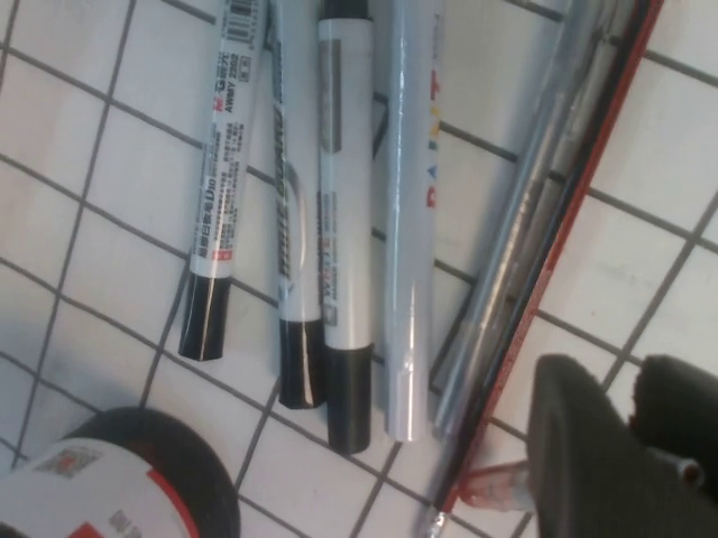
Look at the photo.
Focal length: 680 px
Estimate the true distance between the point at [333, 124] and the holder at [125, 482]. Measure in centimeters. 13.7 cm
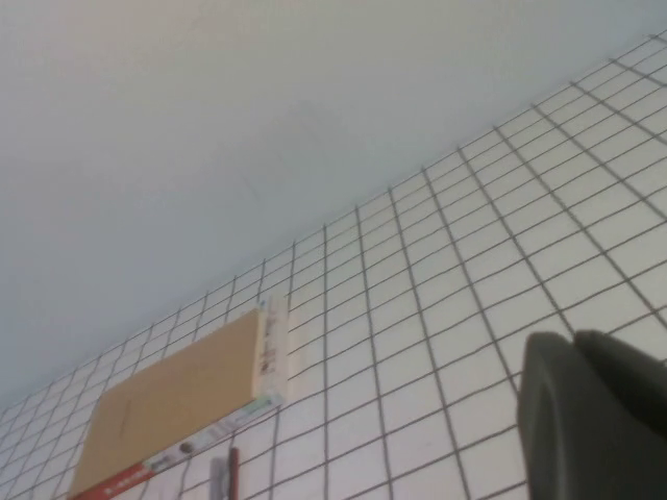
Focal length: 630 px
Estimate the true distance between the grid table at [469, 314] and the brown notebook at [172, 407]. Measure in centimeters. 29.4 cm
